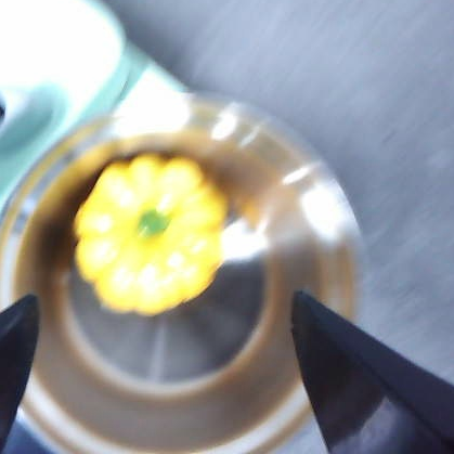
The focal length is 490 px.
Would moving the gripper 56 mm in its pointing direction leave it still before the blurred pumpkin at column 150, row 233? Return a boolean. true
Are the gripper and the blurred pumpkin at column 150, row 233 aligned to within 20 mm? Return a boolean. false
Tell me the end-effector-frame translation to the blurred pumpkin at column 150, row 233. 7 mm to the left / 31 mm down / 108 mm forward
